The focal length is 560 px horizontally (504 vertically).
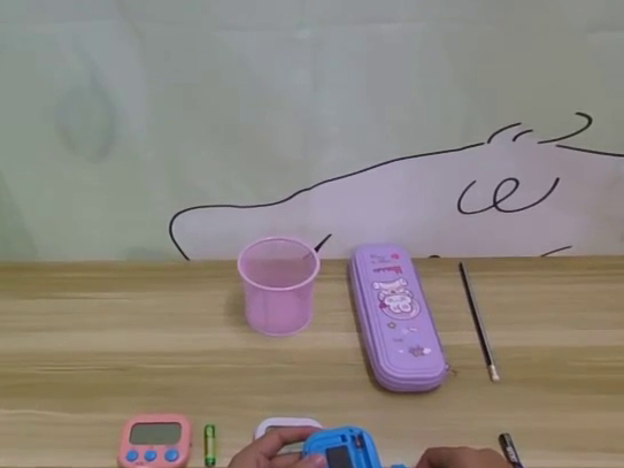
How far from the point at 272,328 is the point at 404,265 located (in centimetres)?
18.4

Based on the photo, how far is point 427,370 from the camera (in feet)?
1.948

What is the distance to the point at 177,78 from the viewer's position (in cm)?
55.0

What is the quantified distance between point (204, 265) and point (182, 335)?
0.122 metres

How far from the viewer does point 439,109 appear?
61.0cm

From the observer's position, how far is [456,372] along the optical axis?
0.631 meters

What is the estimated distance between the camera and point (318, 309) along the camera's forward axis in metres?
0.685

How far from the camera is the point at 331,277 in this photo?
0.723 metres

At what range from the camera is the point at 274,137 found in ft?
1.994

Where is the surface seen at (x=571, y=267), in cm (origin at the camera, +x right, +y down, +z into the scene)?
(32.6, 4.8, 75.9)

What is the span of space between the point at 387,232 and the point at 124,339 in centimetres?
35.1

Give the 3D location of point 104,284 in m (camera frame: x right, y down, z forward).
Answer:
(-0.264, 0.072, 0.689)

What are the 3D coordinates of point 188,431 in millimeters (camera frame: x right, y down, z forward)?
(-121, 213, 531)

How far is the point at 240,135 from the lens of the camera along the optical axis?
602 mm

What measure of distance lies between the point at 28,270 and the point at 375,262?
44.4 centimetres

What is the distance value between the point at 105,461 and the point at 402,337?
13.09 inches

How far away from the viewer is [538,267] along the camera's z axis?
29.67 inches

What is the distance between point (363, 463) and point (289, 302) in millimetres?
234
